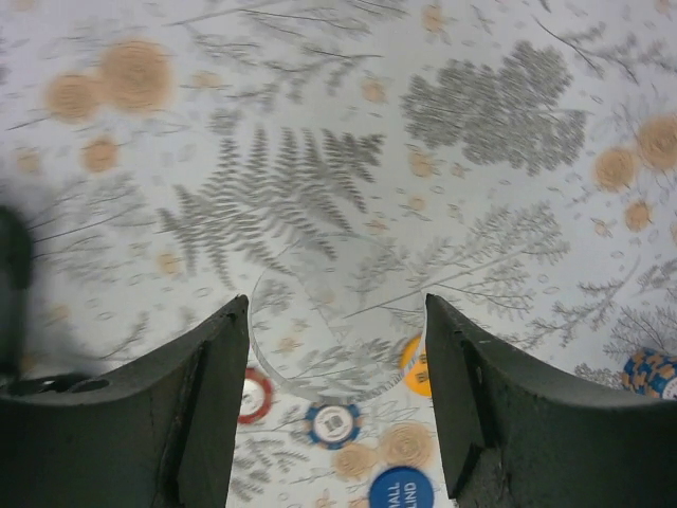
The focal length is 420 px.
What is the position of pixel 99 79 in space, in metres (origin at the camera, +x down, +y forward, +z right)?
(-0.112, 0.261, -0.156)

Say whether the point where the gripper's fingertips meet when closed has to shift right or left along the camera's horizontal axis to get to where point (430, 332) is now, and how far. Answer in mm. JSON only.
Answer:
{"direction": "right", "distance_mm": 31}

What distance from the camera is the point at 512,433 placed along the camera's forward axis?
0.073 m

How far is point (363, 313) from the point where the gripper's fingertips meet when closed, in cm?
14.3

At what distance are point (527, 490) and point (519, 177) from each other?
10.05 inches

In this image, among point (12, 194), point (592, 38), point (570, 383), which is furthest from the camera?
point (592, 38)

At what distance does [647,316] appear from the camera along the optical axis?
0.308 metres

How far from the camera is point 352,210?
282mm

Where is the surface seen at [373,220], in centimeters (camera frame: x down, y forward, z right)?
(-2.4, 28.4, 2.0)

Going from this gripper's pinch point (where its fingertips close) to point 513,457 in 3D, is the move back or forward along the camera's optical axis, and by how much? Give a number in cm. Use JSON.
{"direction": "back", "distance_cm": 7.6}

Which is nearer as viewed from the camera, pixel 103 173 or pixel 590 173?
pixel 103 173

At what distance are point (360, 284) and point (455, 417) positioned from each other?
18.1 centimetres

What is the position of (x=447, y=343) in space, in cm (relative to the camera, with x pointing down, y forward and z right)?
(2.5, 11.7, 2.9)

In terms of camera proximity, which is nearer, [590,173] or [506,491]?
[506,491]

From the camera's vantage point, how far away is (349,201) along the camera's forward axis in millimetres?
282

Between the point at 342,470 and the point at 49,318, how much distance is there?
22.8 centimetres

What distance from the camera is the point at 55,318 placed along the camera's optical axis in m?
0.273

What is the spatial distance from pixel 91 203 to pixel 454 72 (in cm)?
25.6

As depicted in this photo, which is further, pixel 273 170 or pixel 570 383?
pixel 273 170

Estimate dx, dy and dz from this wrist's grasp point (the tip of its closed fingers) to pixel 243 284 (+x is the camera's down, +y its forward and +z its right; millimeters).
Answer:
(0, 132, -66)

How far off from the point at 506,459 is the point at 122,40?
0.305 meters

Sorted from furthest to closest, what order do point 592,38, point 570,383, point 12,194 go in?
point 592,38
point 12,194
point 570,383

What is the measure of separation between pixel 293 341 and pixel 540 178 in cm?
20.7

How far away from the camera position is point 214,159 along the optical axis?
27.2cm

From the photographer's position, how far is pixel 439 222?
0.288m

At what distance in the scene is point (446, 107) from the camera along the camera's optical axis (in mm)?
281

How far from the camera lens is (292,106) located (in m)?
0.272
